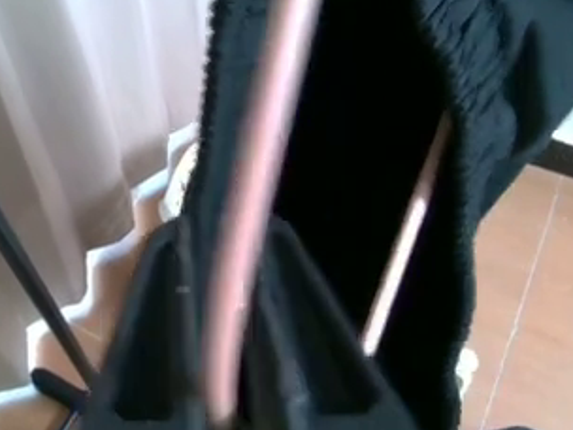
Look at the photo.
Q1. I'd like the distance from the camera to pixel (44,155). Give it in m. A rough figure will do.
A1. ~0.94 m

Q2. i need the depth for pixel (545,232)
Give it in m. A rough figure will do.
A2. ~1.49 m

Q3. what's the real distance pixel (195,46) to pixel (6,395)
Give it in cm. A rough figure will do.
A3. ~83 cm

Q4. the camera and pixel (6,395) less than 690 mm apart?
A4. no

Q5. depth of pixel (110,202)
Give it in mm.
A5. ~1236 mm

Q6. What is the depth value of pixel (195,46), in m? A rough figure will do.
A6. ~1.34 m

